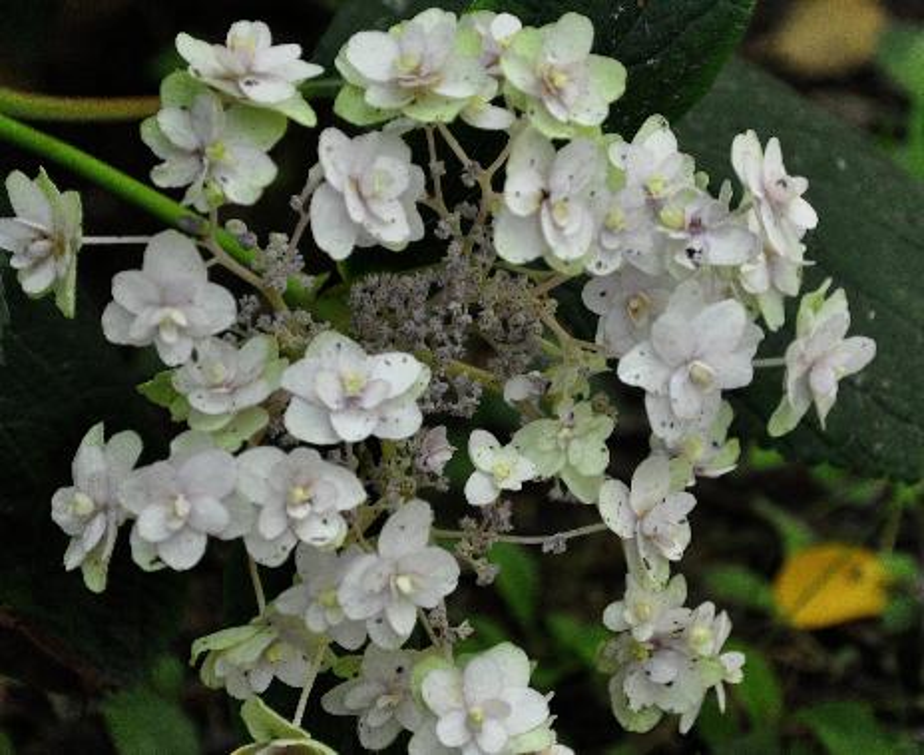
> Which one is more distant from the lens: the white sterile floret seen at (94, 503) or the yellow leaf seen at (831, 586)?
the yellow leaf
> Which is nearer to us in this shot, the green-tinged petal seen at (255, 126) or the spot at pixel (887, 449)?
the green-tinged petal seen at (255, 126)
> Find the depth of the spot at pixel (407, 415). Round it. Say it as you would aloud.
forty-two centimetres
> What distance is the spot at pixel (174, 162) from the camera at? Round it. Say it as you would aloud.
forty-three centimetres
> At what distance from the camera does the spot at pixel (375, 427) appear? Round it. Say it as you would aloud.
forty-two centimetres
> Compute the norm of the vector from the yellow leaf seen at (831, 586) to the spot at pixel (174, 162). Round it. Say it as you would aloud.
thirty centimetres
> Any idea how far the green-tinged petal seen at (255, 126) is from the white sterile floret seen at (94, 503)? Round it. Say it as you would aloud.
seven centimetres
